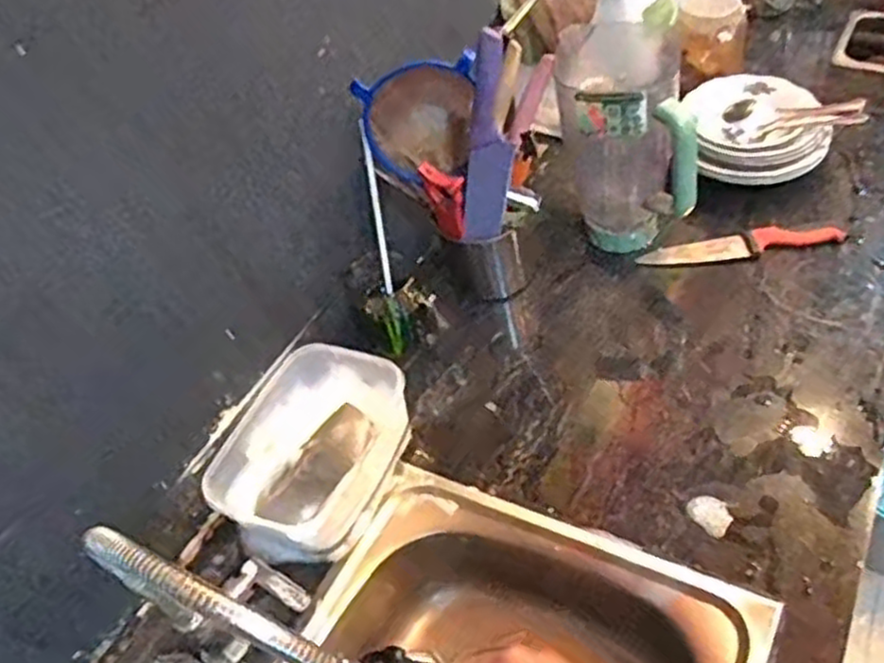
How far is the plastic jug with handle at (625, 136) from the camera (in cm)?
89.6
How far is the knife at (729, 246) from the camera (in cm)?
93.9
